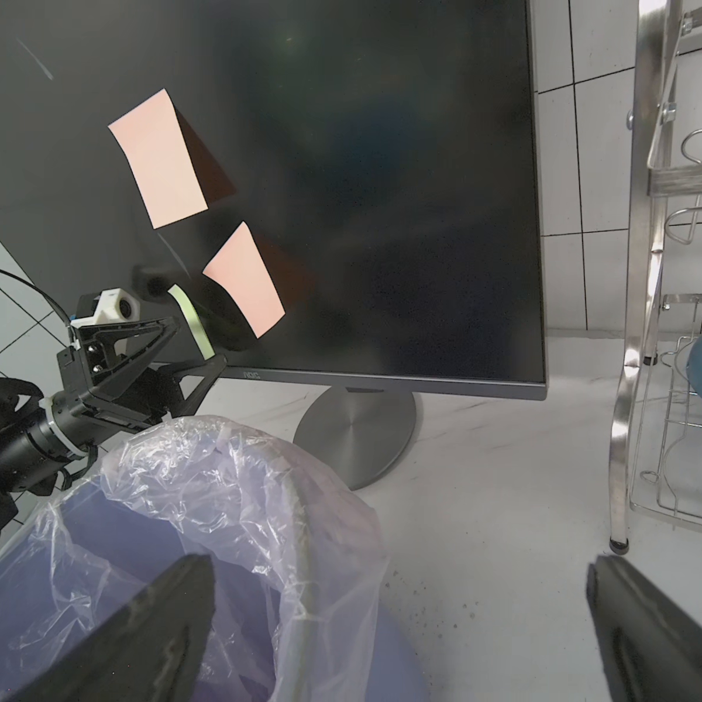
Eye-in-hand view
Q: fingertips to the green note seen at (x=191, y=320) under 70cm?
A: Yes.
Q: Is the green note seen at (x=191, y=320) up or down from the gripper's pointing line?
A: Down.
